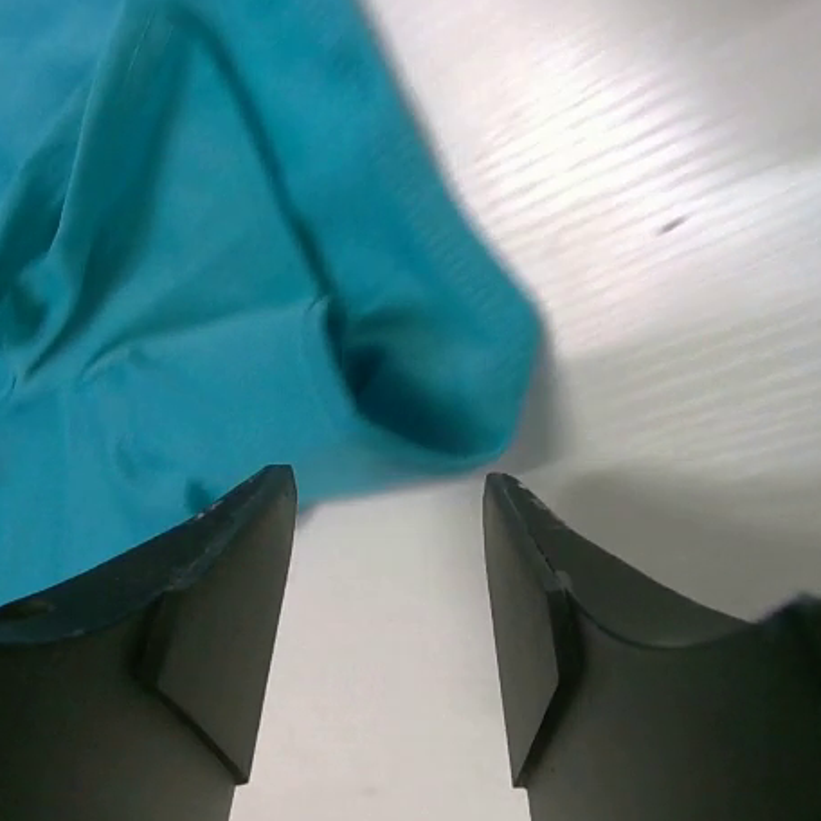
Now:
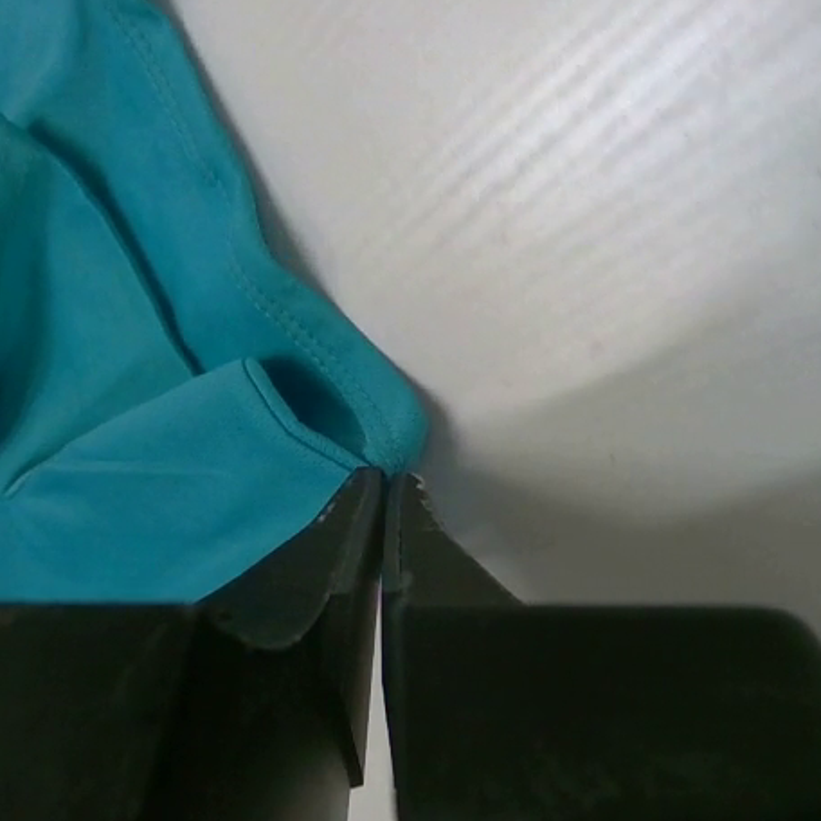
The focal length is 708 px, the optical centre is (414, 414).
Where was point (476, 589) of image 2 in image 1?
on the gripper
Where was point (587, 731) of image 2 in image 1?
on the gripper
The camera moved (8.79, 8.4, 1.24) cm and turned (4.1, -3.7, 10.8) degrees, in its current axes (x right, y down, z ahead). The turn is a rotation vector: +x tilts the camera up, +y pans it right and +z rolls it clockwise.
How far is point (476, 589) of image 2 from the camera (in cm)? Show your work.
Match in image 1: it moves with the camera, so can't triangulate
Depth ≈ 8.5 cm
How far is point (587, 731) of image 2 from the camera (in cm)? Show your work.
Match in image 1: it moves with the camera, so can't triangulate
Depth ≈ 3.1 cm
